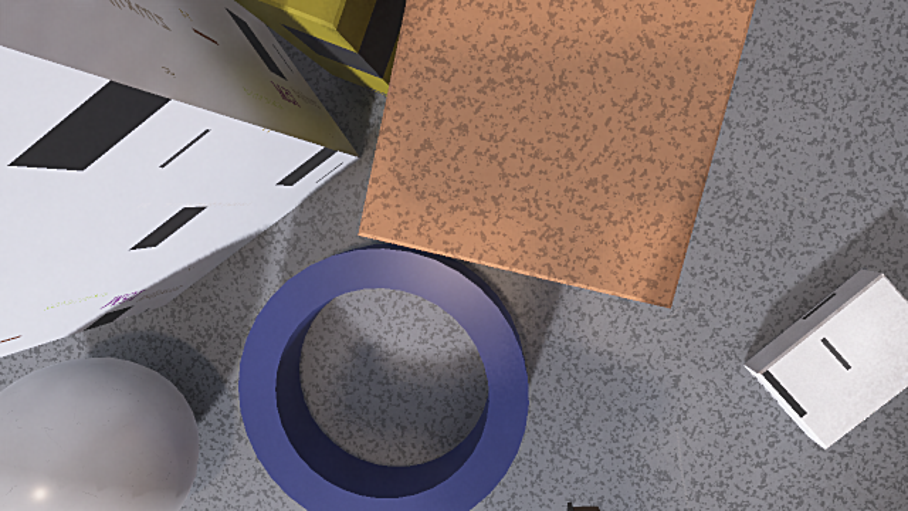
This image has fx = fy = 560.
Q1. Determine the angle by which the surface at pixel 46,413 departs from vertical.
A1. roughly 40 degrees

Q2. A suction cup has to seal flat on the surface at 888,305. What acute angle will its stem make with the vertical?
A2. roughly 0 degrees

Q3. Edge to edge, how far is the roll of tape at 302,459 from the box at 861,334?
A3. roughly 8.1 centimetres

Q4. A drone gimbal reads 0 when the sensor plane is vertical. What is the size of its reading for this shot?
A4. roughly 83 degrees

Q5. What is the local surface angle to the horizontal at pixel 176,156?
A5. roughly 90 degrees

